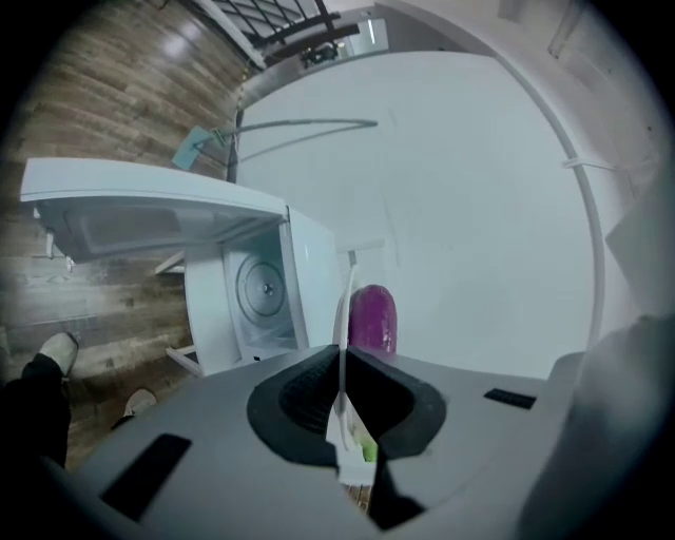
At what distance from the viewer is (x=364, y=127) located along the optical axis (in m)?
0.58

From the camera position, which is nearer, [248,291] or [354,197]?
[248,291]

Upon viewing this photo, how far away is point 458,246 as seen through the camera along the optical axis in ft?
1.67

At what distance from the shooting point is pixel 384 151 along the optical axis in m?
0.57

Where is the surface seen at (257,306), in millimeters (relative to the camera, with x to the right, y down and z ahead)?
(-238, 111, 434)

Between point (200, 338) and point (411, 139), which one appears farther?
point (411, 139)

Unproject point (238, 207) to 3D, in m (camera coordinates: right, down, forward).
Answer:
(-0.147, -0.091, 0.204)

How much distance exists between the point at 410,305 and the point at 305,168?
2.434ft

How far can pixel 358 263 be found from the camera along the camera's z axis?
57.9 cm

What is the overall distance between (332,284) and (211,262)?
0.35 m

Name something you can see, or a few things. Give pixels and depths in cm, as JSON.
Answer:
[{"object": "turntable", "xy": [261, 288], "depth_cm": 46.0}]

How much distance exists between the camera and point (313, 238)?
1.307ft

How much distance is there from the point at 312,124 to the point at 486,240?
95.7 centimetres

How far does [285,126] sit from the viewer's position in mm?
683

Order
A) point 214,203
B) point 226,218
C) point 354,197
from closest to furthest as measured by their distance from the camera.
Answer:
point 214,203
point 226,218
point 354,197

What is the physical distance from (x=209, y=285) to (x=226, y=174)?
0.87 meters

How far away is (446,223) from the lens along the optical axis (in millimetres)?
519

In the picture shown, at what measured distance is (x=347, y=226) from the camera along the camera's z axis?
61.2 centimetres
